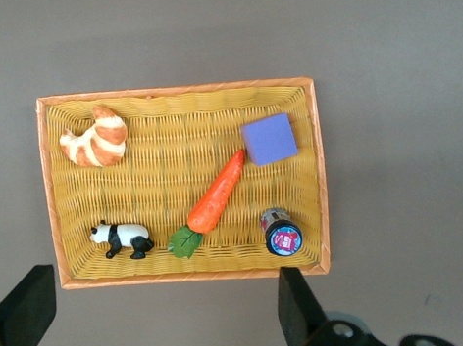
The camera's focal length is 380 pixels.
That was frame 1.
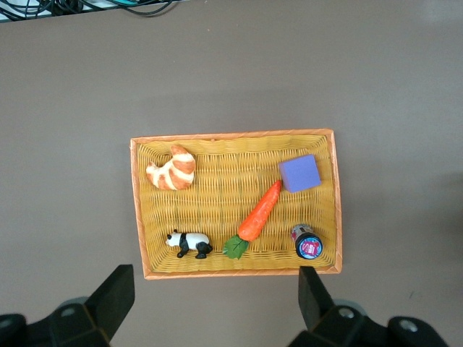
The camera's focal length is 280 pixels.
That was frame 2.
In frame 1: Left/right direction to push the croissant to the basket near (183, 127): right.
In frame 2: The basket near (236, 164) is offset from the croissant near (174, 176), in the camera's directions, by 12.5 cm to the right, 2.6 cm up and 4.3 cm forward.
